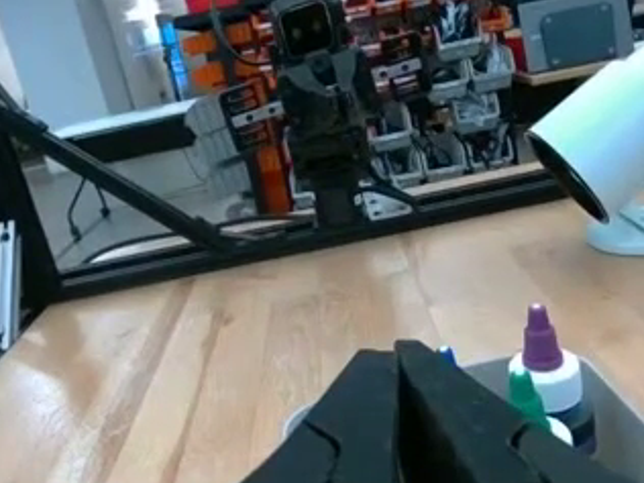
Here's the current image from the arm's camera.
Between point 479,98 and point 310,74, the object deeper in the scene is point 479,98.
Point 604,208 appears at a camera distance of 55.1 centimetres.
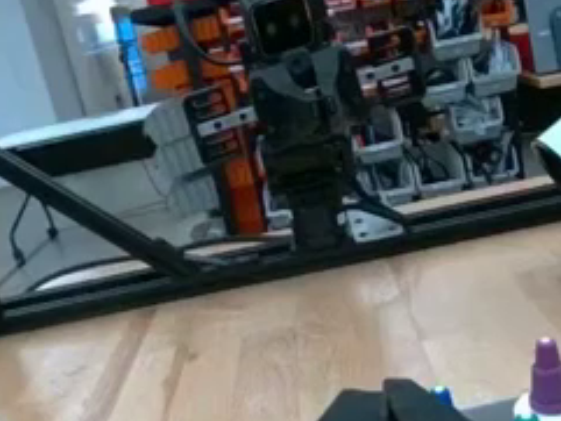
Between point 494,150 and point 145,361, the object deeper in the scene is point 494,150.
Point 73,26 appears at a camera distance of 489.7 centimetres.
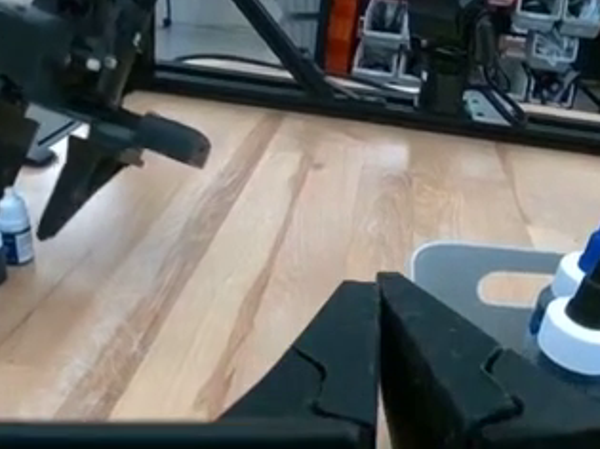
Between point 54,354 and point 176,246, the object deeper in the scene is point 176,246.
Point 109,288 appears at a camera distance of 37.6 centimetres.
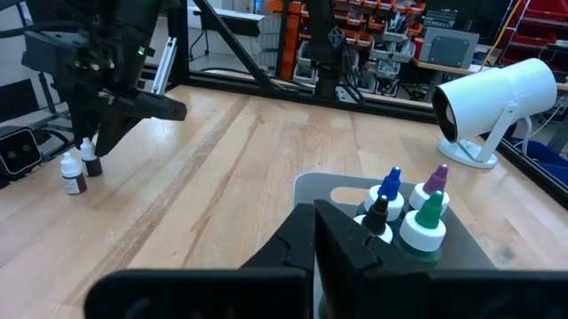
Between point 232,250 and point 346,191, the object deeper in the scene is point 346,191.
Point 414,136 appears at a camera distance of 60.2 centimetres.
